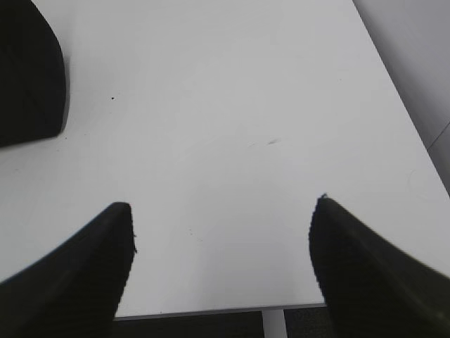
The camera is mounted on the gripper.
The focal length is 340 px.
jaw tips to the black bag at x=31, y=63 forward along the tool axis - 26.8 cm.
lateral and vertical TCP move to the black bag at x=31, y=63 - Left: 19.0 cm, then up: 1.3 cm.
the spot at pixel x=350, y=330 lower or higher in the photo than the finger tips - Lower.
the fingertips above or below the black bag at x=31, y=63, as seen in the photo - Below.
